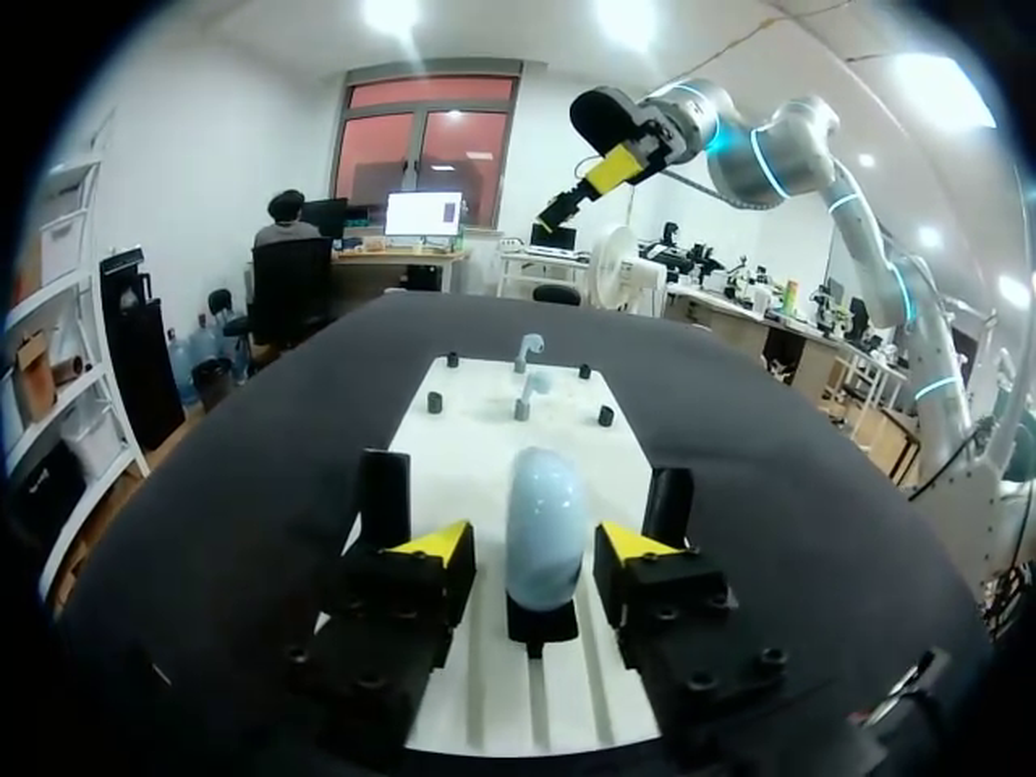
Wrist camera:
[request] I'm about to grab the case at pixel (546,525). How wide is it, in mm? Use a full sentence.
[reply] Measured across, the case at pixel (546,525) comes to 24 mm.
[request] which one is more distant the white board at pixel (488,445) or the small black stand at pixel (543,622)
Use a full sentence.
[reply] Of the two, the white board at pixel (488,445) and the small black stand at pixel (543,622), the farther is the white board.
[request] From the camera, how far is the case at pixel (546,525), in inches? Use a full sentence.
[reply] Relative to the camera, the case at pixel (546,525) sits at a depth of 3.4 in.
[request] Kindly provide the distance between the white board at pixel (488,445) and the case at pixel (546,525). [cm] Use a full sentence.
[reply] The actual distance between the white board at pixel (488,445) and the case at pixel (546,525) is close to 11.8 cm.
